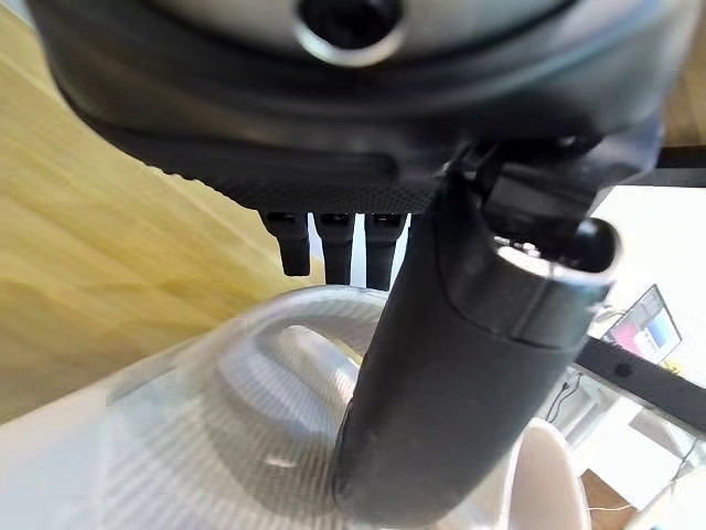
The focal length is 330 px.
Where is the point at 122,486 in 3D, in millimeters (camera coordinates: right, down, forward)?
(-67, 57, 91)

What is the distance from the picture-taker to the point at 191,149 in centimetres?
5.3

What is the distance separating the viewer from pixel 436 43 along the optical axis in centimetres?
4.0

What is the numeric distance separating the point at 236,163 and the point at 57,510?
4.10 inches

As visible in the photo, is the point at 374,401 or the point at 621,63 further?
the point at 374,401

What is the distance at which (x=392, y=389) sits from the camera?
7.0 cm

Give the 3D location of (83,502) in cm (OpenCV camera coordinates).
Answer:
(-7.5, 5.9, 8.7)

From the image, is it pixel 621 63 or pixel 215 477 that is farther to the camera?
pixel 215 477

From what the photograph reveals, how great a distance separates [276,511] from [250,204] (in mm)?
96

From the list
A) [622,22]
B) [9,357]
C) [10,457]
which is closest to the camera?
[622,22]

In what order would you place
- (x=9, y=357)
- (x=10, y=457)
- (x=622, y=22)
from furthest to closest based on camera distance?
(x=9, y=357) → (x=10, y=457) → (x=622, y=22)

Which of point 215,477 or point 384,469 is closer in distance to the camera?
point 384,469

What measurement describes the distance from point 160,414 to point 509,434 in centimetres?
10.9

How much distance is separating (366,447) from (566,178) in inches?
2.76

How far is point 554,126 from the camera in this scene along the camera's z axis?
0.154 ft

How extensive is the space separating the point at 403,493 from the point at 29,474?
10.0 centimetres

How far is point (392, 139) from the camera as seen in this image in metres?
0.05

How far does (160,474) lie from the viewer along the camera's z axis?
99 mm

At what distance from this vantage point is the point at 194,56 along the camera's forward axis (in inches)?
1.64

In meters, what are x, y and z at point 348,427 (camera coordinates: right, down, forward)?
(-0.006, 0.041, 0.091)

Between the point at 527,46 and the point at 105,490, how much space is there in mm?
132

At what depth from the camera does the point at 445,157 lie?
0.05 meters

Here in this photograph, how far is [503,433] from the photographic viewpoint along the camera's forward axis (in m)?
0.07
